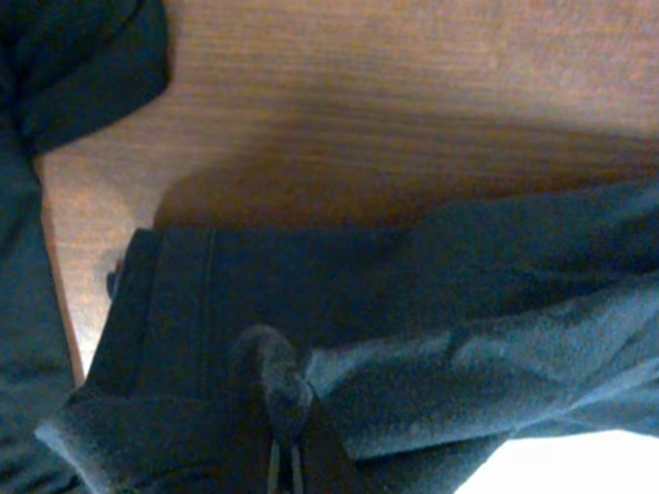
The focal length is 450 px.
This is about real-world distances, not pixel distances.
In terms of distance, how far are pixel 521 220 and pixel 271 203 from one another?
0.122 meters

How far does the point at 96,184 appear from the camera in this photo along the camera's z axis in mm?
216

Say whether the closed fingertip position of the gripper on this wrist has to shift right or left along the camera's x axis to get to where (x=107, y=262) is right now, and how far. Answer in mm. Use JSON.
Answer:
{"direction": "left", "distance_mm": 109}

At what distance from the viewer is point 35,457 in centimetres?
24.8

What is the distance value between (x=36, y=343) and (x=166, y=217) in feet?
0.341

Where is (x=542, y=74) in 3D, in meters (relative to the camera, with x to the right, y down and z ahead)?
(0.103, -0.084, 0.225)

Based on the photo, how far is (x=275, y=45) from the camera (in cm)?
20.7

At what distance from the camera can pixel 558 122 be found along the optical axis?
23.2cm

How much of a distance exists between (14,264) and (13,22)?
11.6 centimetres

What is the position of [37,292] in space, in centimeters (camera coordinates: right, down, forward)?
(-15.6, 2.5, 22.4)

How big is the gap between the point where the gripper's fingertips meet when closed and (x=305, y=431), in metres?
0.025

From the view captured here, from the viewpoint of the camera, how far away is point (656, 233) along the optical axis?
22.1 centimetres

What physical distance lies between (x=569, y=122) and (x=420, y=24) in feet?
0.296

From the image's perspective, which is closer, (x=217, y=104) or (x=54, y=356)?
(x=217, y=104)

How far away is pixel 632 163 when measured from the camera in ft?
0.792

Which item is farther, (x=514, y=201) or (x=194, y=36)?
(x=514, y=201)

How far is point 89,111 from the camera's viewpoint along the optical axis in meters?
0.199

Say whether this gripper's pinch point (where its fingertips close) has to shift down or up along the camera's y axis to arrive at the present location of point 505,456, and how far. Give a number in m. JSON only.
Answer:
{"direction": "down", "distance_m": 0.096}

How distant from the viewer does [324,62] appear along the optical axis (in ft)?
0.696

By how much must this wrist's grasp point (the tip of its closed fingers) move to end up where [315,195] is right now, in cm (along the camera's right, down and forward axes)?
(0.1, -6.0, 13.4)

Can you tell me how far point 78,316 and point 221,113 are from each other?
0.137 m

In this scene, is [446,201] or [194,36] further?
[446,201]

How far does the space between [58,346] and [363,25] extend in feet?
0.758

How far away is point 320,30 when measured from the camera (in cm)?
20.8

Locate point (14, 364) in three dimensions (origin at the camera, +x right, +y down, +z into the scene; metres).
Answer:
(-0.176, 0.066, 0.232)
